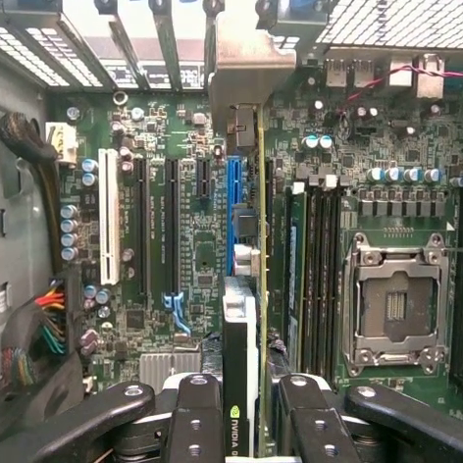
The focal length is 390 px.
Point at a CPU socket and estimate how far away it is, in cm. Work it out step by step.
Position in the image: (394, 285)
Edges: (395, 247), (395, 365)
Apparent span = 365 - 247 = 118 px
True span ~ 8.4 cm
Depth = focal length * true span / apparent span = 390 * 8.4 / 118 = 27.8 cm
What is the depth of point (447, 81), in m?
0.256
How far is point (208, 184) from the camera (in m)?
0.252
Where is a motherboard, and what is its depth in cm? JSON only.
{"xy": [373, 179], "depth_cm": 26.0}
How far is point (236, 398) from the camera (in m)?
0.119
